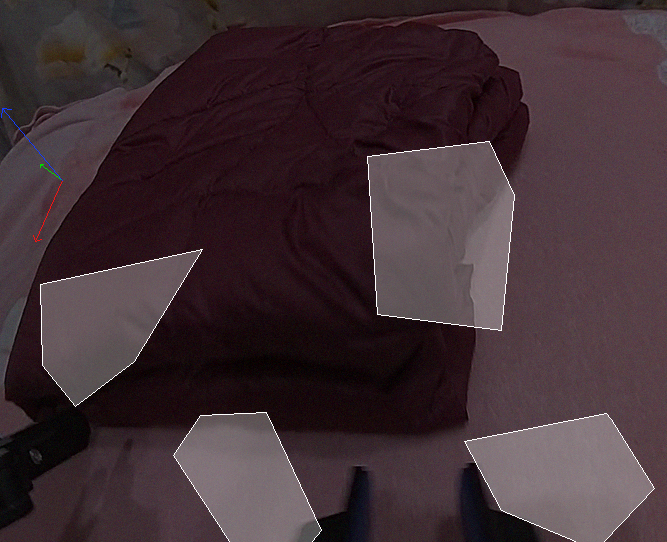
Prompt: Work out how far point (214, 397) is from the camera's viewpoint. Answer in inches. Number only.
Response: 6.4

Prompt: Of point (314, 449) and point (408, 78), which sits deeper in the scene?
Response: point (408, 78)

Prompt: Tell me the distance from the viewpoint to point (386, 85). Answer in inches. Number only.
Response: 7.7

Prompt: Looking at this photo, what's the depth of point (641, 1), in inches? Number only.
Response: 17.7

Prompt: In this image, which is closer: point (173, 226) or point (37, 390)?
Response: point (173, 226)

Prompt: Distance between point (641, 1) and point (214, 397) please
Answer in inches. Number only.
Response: 26.3

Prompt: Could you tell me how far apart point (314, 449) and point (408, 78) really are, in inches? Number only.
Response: 6.2

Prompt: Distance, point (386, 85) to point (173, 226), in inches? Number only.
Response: 4.3

